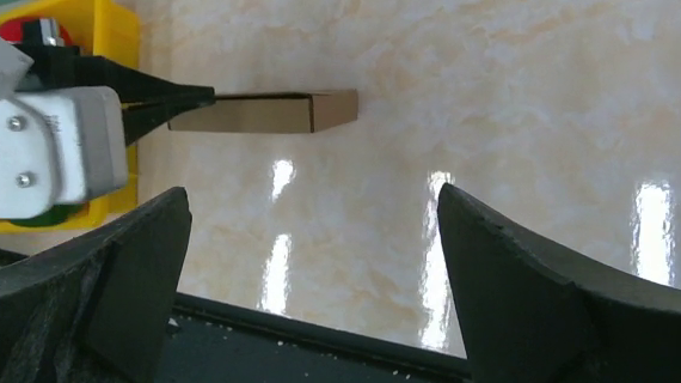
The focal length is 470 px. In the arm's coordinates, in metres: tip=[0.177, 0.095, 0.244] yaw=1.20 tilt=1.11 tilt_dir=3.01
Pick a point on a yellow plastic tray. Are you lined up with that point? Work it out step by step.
Yellow plastic tray: pixel (104, 28)
Going straight down, the gripper lands at: (447, 210)
Gap right in the picture: about -0.313 m
Gap up in the picture: about 0.176 m
Picture right, in the arm's axes = (cos(yaw), sin(yaw)) = (cos(1.20), sin(1.20)) = (0.362, 0.932)
Picture up, in the arm's axes = (-sin(yaw), cos(yaw)) = (-0.932, 0.362)
Move = gap right * picture right + gap up * picture up = -0.313 * (0.362, 0.932) + 0.176 * (-0.932, 0.362) = (-0.277, -0.228) m
New position = tip + move = (0.177, 0.095) + (-0.277, -0.228) = (-0.100, -0.133) m
Distance to move = sqrt((-0.277)^2 + (-0.228)^2) = 0.359 m
Lined up (within 0.02 m)? 0.359 >= 0.02, so no
